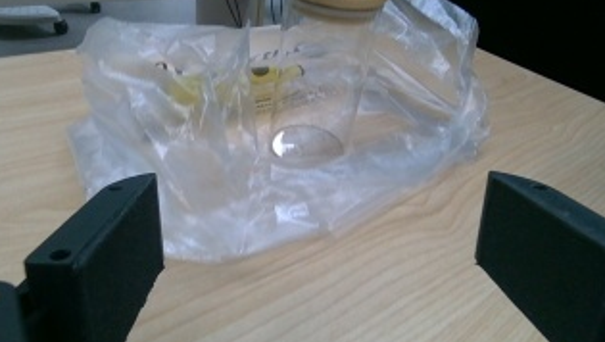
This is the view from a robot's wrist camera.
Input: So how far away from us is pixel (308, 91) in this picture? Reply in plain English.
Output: In camera coordinates, pixel (308, 91) has a depth of 27.6 centimetres.
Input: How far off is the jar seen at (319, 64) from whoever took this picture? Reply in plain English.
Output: The z-distance from the camera to the jar seen at (319, 64) is 26.6 centimetres.
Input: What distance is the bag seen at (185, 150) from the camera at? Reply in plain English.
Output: The picture puts the bag seen at (185, 150) at a depth of 23.2 centimetres.
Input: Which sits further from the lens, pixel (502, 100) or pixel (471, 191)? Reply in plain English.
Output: Of pixel (471, 191) and pixel (502, 100), the one sitting further away is pixel (502, 100).
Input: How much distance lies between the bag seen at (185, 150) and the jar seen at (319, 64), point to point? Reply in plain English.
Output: A string stretched from the bag seen at (185, 150) to the jar seen at (319, 64) would measure 10.1 centimetres.
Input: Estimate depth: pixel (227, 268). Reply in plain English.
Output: The picture puts pixel (227, 268) at a depth of 23.2 centimetres.
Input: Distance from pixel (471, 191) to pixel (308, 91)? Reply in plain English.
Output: In the real scene, pixel (308, 91) and pixel (471, 191) are separated by 15.1 centimetres, point to point.
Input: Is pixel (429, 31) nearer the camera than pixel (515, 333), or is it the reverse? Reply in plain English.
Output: In the comparison between pixel (429, 31) and pixel (515, 333), the closer to the camera is pixel (515, 333).
